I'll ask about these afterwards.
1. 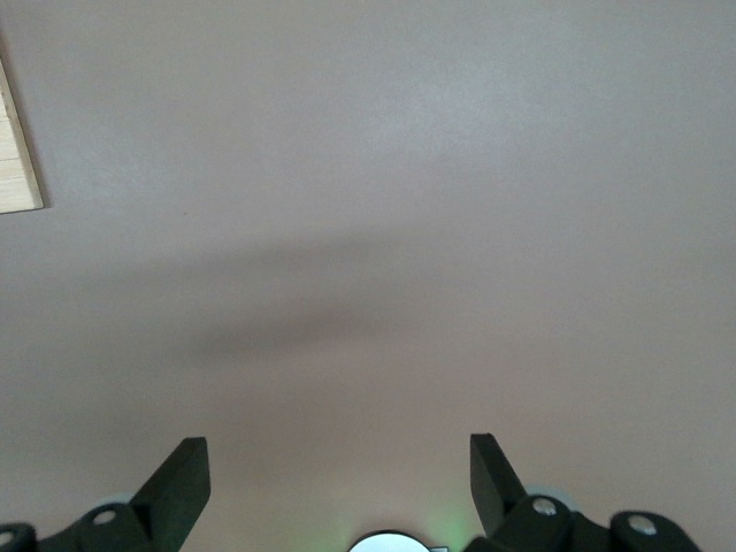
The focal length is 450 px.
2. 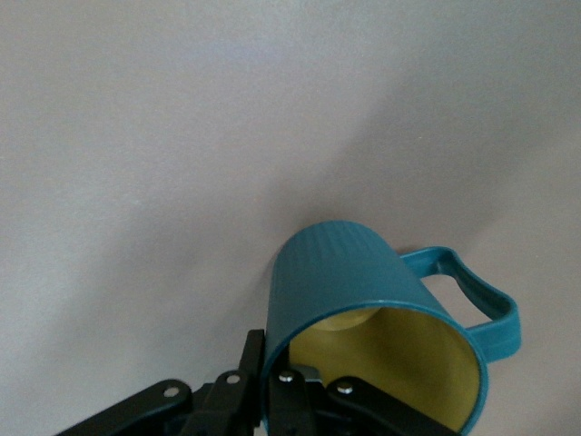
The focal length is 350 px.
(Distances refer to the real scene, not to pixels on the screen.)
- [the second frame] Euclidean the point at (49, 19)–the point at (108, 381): 21.9 cm
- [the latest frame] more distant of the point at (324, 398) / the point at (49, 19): the point at (49, 19)
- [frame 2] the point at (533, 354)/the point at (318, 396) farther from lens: the point at (533, 354)
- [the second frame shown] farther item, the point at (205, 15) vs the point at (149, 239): the point at (149, 239)
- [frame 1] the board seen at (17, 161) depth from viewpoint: 55.1 cm
